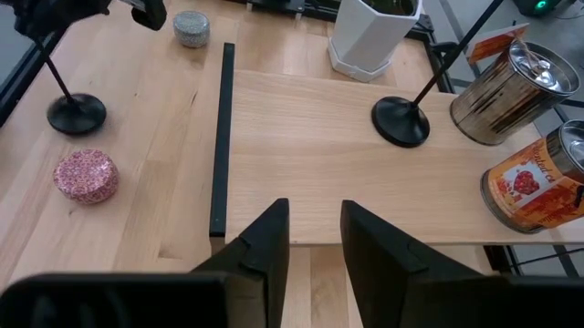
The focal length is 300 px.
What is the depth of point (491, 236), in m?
0.281
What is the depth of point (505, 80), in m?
0.310
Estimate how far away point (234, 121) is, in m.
0.289
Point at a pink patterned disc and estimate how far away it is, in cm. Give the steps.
Pixel: (86, 172)
Edges: (72, 154), (101, 200)
Size in the image = √((101 − 72)² + (200 − 154)²) = 54 px
Actual size ≈ 6.4 cm
Distance from the camera = focal length × actual size ÷ size in the image = 300 × 6.4 ÷ 54 = 35.6 cm
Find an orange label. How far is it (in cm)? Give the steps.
Pixel: (534, 192)
Edges: (504, 212), (563, 175)
Size in the image = √((563 − 504)² + (212 − 175)²) = 70 px
Actual size ≈ 5.8 cm
Distance from the camera = focal length × actual size ÷ size in the image = 300 × 5.8 ÷ 70 = 24.9 cm
